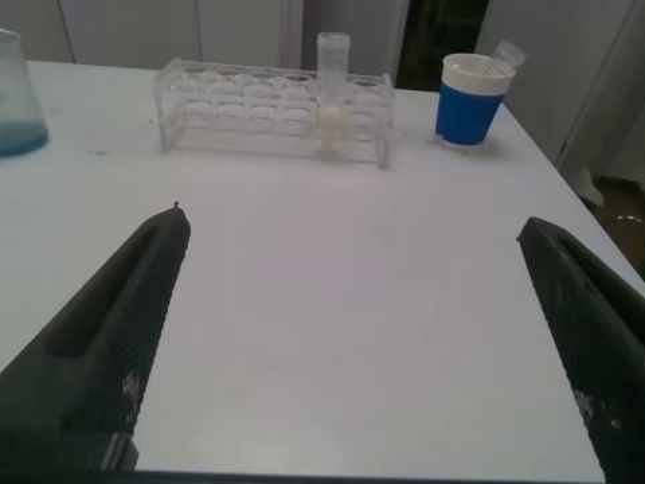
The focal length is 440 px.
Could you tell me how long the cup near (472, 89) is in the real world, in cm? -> 9.9 cm
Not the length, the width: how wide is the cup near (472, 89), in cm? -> 6.3 cm
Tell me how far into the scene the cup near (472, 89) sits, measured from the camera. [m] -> 0.456 m
